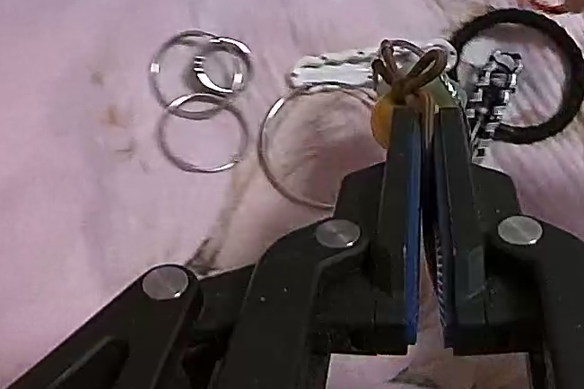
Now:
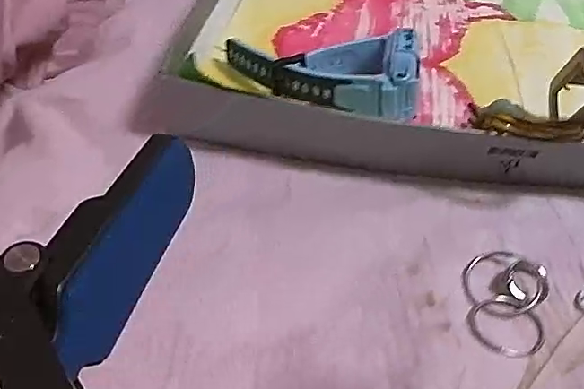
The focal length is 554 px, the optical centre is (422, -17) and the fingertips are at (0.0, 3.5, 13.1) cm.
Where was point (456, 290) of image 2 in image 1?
[142, 96]
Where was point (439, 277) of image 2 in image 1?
[124, 82]
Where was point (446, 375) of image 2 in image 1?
[135, 214]
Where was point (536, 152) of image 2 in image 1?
out of view
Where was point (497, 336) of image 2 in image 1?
[191, 148]
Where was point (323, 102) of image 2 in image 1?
out of view
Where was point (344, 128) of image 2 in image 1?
out of view
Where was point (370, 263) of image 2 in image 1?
[52, 81]
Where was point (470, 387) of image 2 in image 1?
[164, 225]
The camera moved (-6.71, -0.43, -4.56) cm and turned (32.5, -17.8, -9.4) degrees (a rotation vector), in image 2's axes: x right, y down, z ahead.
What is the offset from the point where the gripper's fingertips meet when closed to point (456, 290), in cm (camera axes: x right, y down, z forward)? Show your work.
Same point in image 1: (142, 96)
Lens distortion: too large to triangulate
Depth by eye ≈ 18.5 cm
Right of the camera ≈ 1.3 cm
Down from the camera ≈ 11.6 cm
From the fingertips = (right, down, depth) - fingertips = (1.3, 11.6, 18.5) - (0.0, 3.5, 13.1) = (1.3, 8.1, 5.4) cm
Between the fingers? no
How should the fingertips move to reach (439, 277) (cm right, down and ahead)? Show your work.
Same point in image 1: (124, 82)
Lens distortion: too large to triangulate
Depth by eye ≈ 19.1 cm
Right of the camera ≈ 0.6 cm
Down from the camera ≈ 11.3 cm
From the fingertips = (right, down, depth) - fingertips = (0.6, 11.3, 19.1) - (0.0, 3.5, 13.1) = (0.6, 7.8, 6.0) cm
Between the fingers? no
